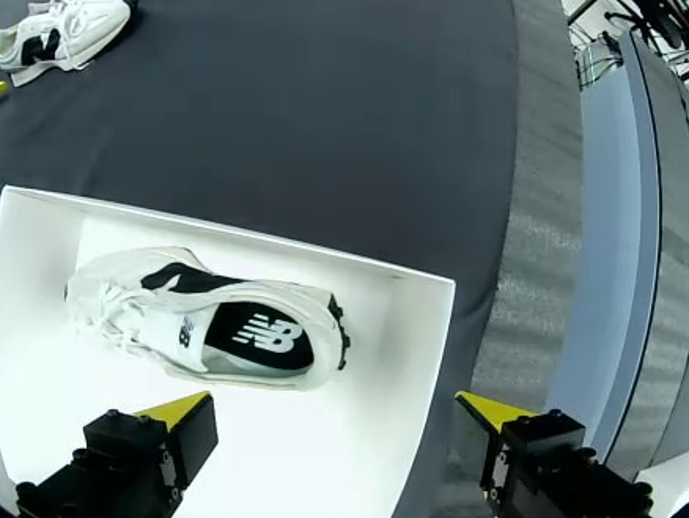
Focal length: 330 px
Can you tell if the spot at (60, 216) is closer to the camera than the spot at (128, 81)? Yes
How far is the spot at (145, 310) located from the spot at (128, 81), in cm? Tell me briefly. About 31.1 centimetres apart.
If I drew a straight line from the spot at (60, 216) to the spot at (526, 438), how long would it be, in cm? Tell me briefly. Approximately 41.3 centimetres.
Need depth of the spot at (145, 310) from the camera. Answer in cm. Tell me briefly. The camera is 22.9 centimetres from the spot at (145, 310).
